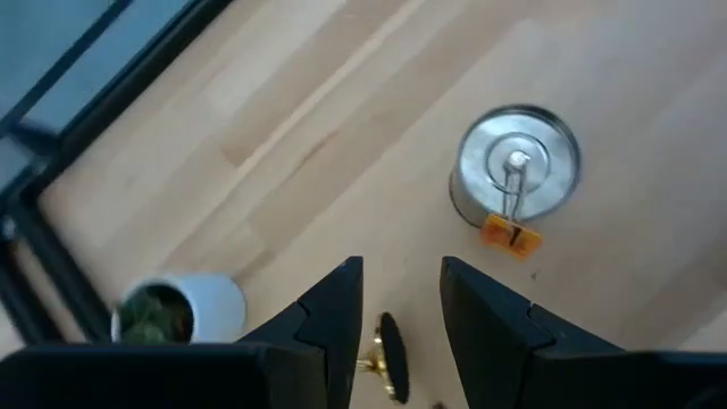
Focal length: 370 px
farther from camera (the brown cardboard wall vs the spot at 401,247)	Not visible.
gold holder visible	Yes.
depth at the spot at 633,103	306 mm.
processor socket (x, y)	Not found.
